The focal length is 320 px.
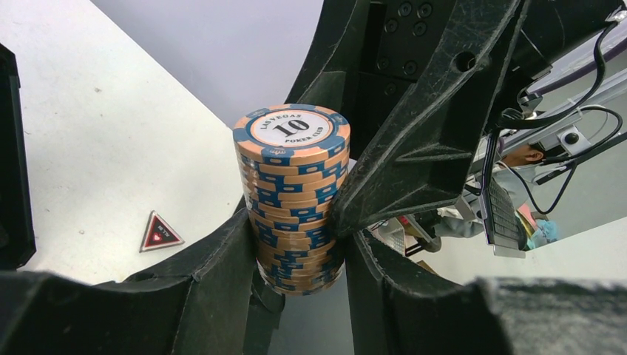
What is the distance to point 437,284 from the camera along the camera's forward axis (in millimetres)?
69

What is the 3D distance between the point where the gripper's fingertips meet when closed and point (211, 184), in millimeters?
519

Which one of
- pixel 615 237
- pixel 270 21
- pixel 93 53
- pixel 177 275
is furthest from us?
pixel 615 237

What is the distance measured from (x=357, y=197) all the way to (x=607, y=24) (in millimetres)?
183

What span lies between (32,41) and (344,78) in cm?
59.2

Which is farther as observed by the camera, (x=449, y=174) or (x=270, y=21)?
(x=270, y=21)

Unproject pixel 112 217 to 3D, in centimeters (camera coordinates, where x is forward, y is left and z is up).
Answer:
(45.6, 28.7, -5.1)

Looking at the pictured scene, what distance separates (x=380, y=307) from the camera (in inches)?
2.68

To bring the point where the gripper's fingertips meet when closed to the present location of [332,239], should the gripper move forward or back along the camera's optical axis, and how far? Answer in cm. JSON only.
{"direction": "back", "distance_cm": 2.7}

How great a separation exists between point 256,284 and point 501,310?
1.931 feet

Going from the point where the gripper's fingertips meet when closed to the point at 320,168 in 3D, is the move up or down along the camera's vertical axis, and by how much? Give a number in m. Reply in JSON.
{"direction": "up", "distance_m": 0.021}

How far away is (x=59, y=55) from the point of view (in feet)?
1.712

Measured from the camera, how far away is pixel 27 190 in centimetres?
29.5

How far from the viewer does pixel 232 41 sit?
2.248ft

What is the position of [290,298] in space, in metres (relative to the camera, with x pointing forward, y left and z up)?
(0.635, 0.041, -0.232)

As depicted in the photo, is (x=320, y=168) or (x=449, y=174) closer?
(x=320, y=168)

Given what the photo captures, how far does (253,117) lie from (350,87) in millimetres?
73

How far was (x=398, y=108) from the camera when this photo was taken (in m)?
0.121

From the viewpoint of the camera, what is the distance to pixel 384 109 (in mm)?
171

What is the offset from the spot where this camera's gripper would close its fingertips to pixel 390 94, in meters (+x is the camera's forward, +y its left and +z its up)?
(0.017, -0.046, 0.062)

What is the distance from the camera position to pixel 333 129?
108 mm

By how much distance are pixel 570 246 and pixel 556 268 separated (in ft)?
0.585

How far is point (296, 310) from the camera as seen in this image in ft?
2.064

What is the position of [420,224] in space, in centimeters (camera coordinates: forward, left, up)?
(149.9, -51.0, -20.1)

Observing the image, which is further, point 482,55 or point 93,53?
point 93,53

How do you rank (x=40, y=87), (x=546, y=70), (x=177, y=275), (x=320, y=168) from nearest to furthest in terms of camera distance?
1. (x=177, y=275)
2. (x=320, y=168)
3. (x=546, y=70)
4. (x=40, y=87)

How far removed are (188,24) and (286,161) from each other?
713 millimetres
